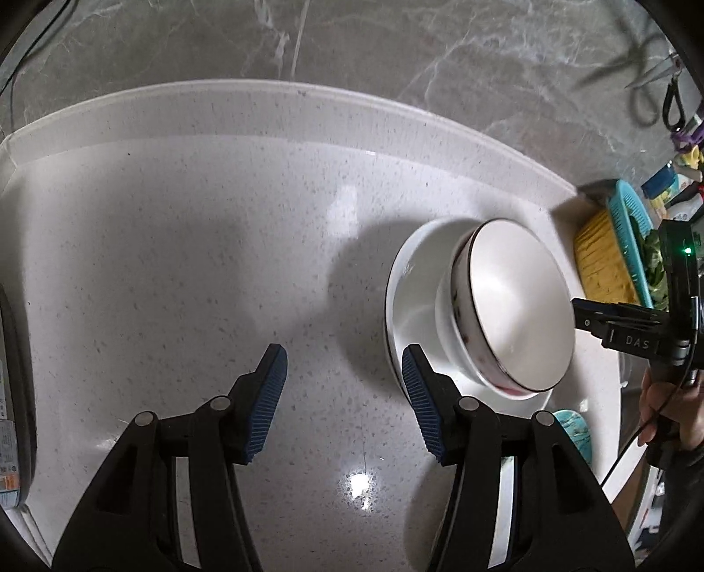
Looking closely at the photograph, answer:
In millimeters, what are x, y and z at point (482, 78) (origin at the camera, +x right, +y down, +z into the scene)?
(149, -234, 206)

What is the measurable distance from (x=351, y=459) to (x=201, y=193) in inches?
10.43

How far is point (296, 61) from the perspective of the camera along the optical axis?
0.633ft

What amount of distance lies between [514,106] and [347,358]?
34.8 cm

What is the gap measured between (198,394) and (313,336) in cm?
9.9

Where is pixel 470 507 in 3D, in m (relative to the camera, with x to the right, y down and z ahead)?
(0.027, 0.048, 0.042)

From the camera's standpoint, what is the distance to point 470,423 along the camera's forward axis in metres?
0.07

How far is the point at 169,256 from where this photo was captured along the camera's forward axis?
0.642 ft

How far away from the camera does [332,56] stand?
0.628ft

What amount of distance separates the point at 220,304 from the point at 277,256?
0.06 meters

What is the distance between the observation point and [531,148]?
0.29 meters

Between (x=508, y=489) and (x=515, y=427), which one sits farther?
(x=508, y=489)

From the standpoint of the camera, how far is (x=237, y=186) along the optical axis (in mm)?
236

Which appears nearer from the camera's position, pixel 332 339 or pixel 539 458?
pixel 539 458

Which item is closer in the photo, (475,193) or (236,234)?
(236,234)

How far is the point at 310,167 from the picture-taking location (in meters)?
0.27

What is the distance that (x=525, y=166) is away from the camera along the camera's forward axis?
312mm

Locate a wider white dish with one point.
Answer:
(413,298)
